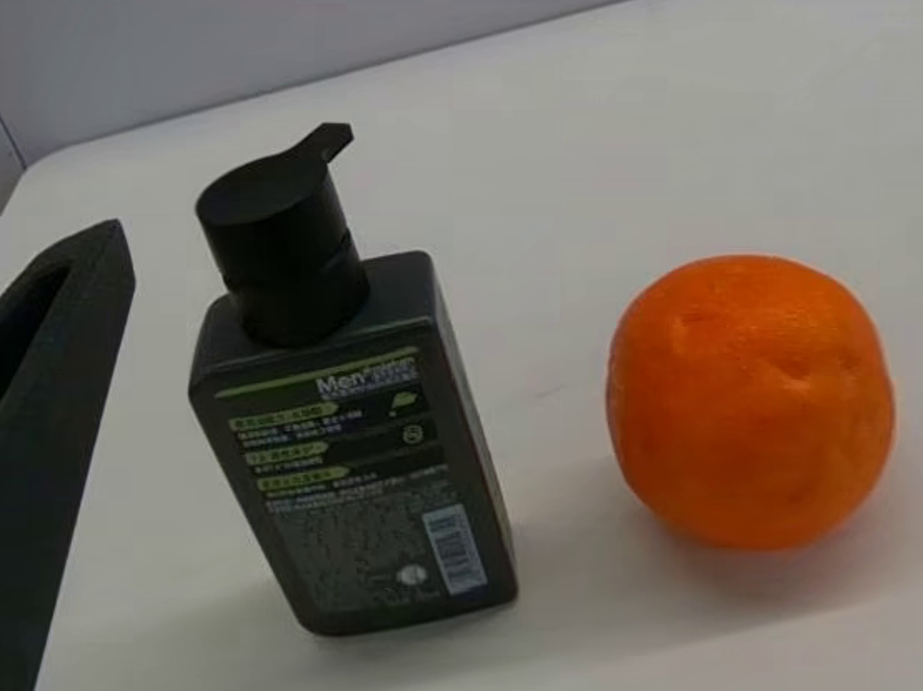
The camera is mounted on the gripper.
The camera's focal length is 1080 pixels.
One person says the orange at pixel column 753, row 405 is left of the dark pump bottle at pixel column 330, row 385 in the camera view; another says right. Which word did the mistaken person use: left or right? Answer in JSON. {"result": "left"}
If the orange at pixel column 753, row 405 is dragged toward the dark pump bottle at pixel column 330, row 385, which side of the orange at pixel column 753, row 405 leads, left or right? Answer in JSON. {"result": "left"}
